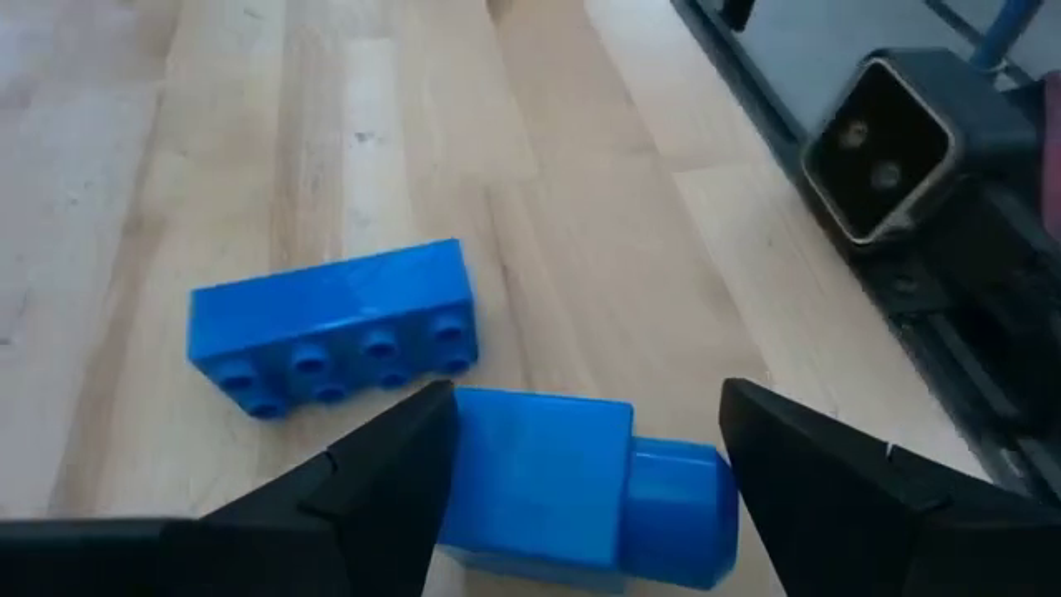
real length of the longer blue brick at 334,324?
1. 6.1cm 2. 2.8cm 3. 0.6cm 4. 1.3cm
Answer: 1
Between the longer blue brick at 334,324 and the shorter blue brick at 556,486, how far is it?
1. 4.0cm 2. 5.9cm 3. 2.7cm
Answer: 2
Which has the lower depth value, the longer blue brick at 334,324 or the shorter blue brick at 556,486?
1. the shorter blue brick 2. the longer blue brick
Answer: 1
